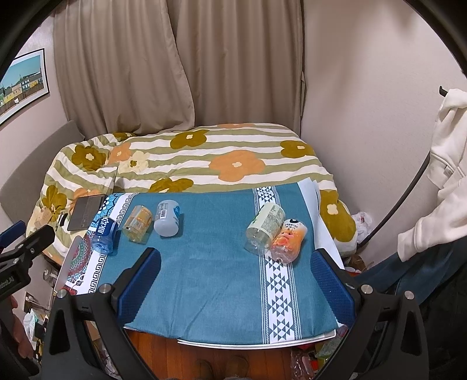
Width across the green-labelled cup at <265, 223>, please.
=> 2.3 inches
Along its longest axis, how long is the white cup at <167, 217>?
=> 3.6 inches
how big is the green-labelled cup at <265, 223> lengthwise
=> 4.7 inches
Okay, and how long is the orange cartoon cup at <288, 240>?
=> 3.6 inches
Figure out whether the orange cartoon cup at <288, 240> or the white cup at <167, 217> is nearer the camera.
=> the orange cartoon cup
Estimate how far from the lens the green-labelled cup at <265, 223> is.
=> 14.1 inches
What's the depth of the blue cup at <104, 233> in this frame?
=> 13.9 inches
